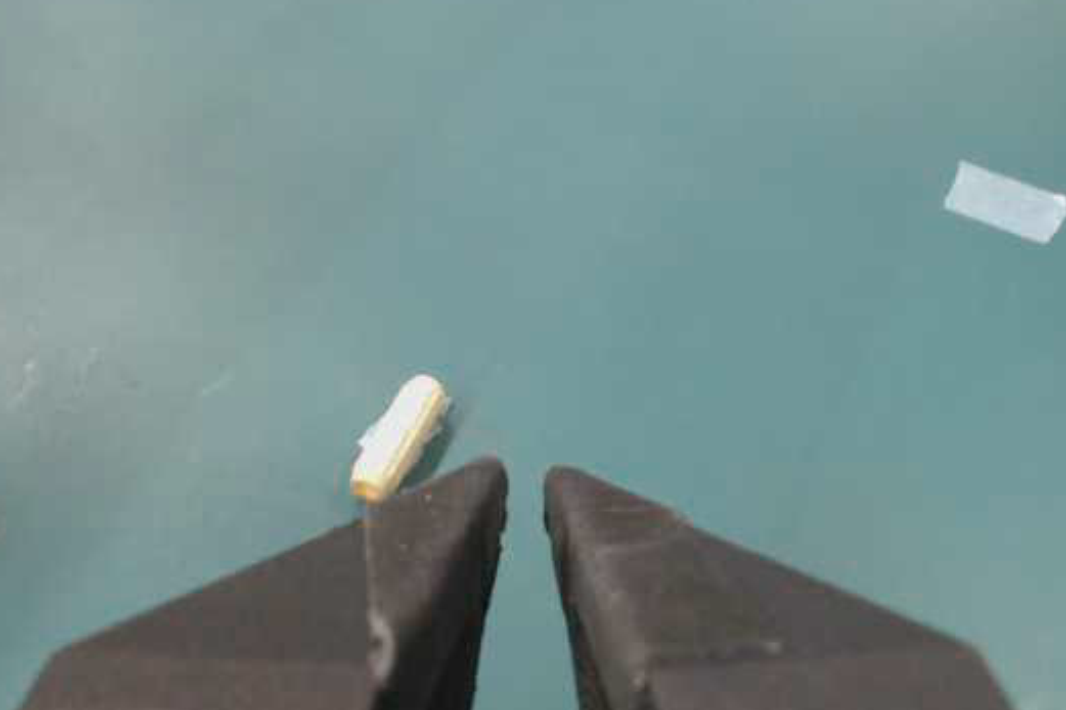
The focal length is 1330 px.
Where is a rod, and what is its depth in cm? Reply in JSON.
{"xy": [397, 436], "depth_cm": 23.4}
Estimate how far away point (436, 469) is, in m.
0.237
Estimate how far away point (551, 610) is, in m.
0.226
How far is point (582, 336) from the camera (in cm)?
26.0
